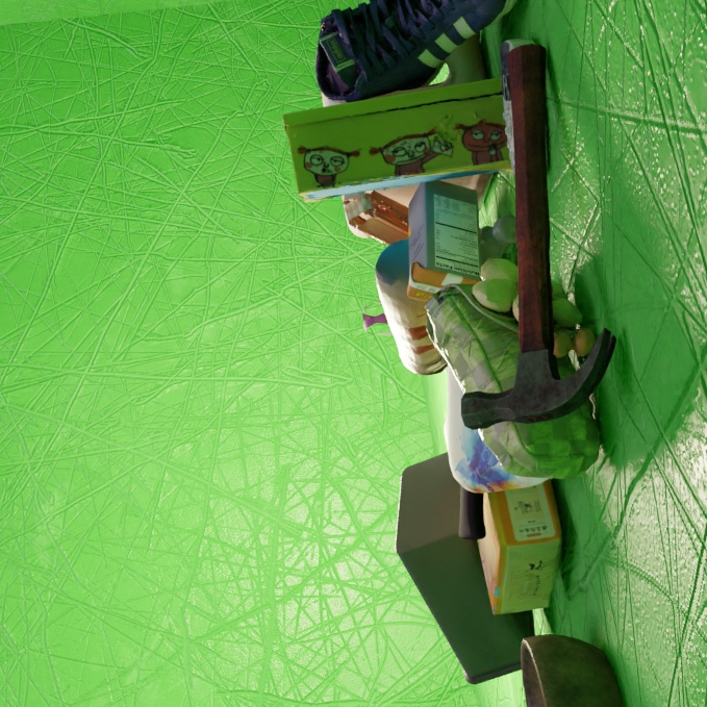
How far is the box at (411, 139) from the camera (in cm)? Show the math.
Edge pixels: (290, 157), (504, 122)
Real size parallel to the image plane: about 20.6 cm
Apparent size = sqrt((504 - 290)^2 + (157 - 122)^2) = 217 px
Focal length: about 960 px
Distance from the camera = focal length * real size / apparent size = 960 * 20.6 / 217 = 91.1 cm
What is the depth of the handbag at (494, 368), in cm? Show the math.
Edge pixels: (426, 304), (585, 471)
Real size parallel to the image plane: about 18.6 cm
Apparent size = sqrt((585 - 426)^2 + (471 - 304)^2) = 231 px
Distance from the camera = focal length * real size / apparent size = 960 * 18.6 / 231 = 77.3 cm
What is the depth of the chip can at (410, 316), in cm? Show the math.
Edge pixels: (387, 245), (427, 375)
Real size parallel to the image plane: about 15.7 cm
Apparent size = sqrt((427 - 387)^2 + (375 - 245)^2) = 136 px
Distance from the camera = focal length * real size / apparent size = 960 * 15.7 / 136 = 110.8 cm
